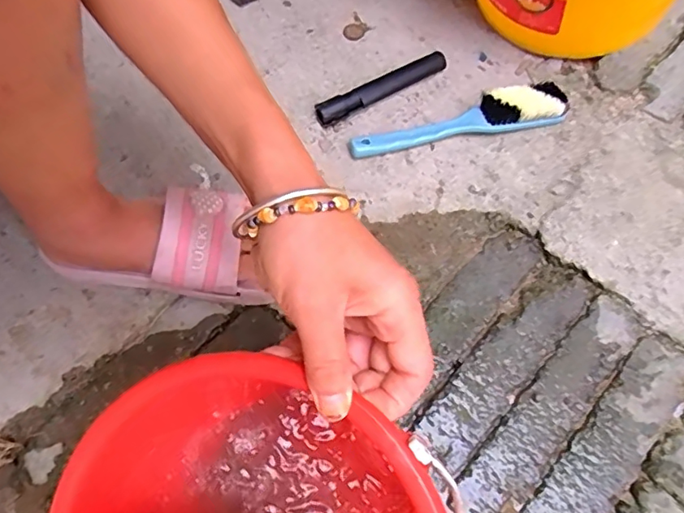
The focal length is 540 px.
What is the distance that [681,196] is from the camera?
53.6 centimetres

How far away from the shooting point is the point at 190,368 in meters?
0.28

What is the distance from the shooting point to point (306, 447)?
0.40 meters

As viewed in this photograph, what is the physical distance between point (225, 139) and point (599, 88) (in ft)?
1.61

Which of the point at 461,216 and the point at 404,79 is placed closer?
the point at 461,216

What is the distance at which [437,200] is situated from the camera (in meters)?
0.54

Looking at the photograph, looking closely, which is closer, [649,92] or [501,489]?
[501,489]

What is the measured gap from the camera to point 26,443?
45.6 centimetres

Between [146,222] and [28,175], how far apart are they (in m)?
0.12

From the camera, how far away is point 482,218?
1.748 ft

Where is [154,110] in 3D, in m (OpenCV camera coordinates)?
(-0.203, -0.158, 0.586)

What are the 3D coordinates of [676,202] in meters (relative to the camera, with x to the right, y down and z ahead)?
(0.330, -0.053, 0.533)

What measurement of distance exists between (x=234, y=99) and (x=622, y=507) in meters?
0.42

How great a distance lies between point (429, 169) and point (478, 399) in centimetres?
23.5

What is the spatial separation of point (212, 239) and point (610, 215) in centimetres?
37.9

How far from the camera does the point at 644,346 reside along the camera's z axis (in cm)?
47.6

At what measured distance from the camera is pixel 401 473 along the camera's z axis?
0.25 meters

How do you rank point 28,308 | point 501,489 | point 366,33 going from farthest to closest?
point 366,33
point 28,308
point 501,489

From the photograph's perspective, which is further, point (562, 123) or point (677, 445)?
point (562, 123)

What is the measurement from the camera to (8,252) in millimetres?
519

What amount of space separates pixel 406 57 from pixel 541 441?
17.11 inches

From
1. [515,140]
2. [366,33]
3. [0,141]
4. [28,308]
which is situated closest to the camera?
[0,141]

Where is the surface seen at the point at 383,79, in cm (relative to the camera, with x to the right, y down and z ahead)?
(4.4, -19.2, 58.6)
